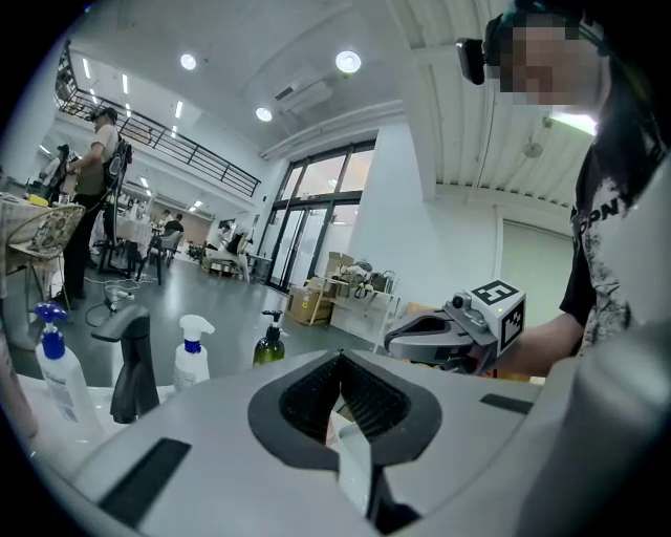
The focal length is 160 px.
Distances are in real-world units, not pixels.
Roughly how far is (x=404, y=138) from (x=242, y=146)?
533.2 cm

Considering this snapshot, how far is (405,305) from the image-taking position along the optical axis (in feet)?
7.148

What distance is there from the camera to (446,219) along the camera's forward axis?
2031 millimetres

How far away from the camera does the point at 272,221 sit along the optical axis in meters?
4.719

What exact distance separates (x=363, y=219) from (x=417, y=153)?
4.765ft

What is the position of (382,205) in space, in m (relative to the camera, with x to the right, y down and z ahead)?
(0.779, -1.163, 2.622)

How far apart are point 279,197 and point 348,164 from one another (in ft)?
8.309

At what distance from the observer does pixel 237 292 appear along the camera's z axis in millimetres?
2712

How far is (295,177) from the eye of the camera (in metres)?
4.676

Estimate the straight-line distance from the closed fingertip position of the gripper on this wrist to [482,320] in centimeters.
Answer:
18.9

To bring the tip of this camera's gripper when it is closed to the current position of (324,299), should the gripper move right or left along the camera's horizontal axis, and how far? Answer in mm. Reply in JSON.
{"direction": "left", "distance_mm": 208}

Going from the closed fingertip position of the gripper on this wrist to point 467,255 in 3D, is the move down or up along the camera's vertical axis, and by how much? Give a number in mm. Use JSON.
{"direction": "up", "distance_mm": 269}

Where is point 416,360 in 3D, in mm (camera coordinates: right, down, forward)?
(95, 108, 166)

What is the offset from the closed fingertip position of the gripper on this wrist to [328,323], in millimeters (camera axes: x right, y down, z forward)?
(-157, 802, 2397)

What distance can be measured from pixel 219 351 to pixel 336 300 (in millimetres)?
1708

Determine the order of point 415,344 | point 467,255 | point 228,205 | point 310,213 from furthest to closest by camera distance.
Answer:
point 228,205
point 310,213
point 467,255
point 415,344

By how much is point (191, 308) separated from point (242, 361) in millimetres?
1021

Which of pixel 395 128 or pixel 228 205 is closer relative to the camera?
pixel 395 128

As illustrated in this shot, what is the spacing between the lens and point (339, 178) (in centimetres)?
363.3

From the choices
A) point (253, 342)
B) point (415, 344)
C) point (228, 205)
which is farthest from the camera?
point (228, 205)

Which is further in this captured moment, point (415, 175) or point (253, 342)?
point (415, 175)

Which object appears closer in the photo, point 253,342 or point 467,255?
point 253,342

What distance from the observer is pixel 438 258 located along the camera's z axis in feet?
6.667

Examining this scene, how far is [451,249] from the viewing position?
6.406 ft

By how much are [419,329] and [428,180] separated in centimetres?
235.8

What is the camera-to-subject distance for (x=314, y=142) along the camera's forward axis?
3.974m

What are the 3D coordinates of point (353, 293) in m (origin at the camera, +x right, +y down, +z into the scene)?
(0.235, 0.326, 2.314)
